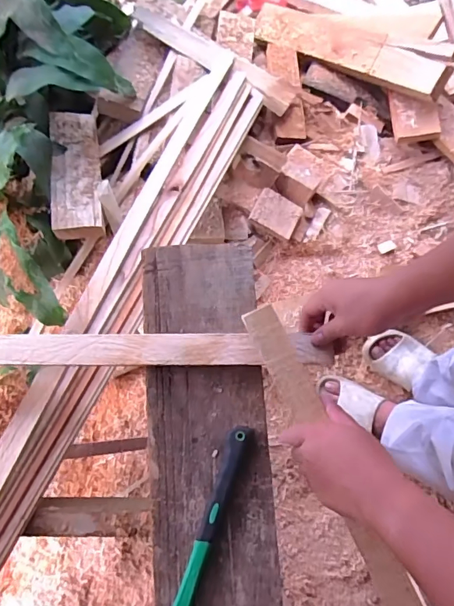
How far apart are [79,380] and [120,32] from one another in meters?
1.118

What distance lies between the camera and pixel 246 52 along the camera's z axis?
1.333 metres

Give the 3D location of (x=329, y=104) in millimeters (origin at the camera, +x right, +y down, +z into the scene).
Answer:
(302, -583, 1334)

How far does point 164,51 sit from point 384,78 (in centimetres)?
62.3

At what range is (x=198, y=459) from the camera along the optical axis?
576mm

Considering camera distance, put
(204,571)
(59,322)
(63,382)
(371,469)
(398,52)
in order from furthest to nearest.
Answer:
(398,52) > (59,322) > (63,382) > (204,571) > (371,469)

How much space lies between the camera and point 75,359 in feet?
1.916

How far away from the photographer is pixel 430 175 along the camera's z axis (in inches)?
51.27

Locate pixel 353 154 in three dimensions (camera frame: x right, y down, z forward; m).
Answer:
(0.362, -0.427, 1.301)

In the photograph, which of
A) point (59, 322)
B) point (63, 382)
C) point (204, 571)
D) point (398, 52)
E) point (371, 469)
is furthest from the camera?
point (398, 52)

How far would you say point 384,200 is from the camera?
127.7 cm

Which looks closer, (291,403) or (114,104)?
(291,403)

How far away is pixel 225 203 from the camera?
1216mm

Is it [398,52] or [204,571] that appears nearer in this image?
[204,571]

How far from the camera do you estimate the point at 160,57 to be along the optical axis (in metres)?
1.266

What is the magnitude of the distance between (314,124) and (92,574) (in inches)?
50.23

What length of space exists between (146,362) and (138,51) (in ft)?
3.416

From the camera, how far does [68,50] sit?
39.88 inches

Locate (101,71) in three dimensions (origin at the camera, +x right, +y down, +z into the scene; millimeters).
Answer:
(-295, -544, 1066)

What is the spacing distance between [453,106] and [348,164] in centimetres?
35.9

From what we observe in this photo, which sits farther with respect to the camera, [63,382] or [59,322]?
[59,322]

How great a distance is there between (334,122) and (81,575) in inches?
52.49

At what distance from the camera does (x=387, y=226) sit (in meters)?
1.273
